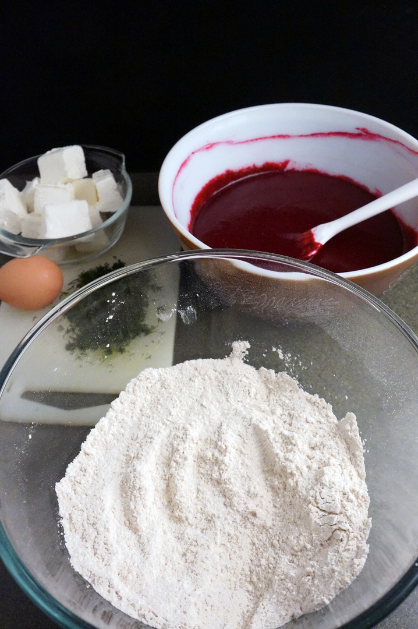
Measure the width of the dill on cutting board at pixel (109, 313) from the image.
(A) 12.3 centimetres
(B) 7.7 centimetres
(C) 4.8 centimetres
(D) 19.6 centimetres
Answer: (B) 7.7 centimetres
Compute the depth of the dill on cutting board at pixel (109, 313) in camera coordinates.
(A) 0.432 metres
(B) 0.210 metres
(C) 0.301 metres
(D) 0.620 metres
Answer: (D) 0.620 metres
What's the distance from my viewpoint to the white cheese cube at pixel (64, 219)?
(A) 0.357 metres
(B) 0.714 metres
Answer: (B) 0.714 metres
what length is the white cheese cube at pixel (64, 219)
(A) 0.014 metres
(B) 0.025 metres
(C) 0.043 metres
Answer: (C) 0.043 metres
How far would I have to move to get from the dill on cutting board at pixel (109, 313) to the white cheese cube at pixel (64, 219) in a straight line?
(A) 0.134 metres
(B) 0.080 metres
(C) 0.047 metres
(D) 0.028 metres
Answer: (A) 0.134 metres
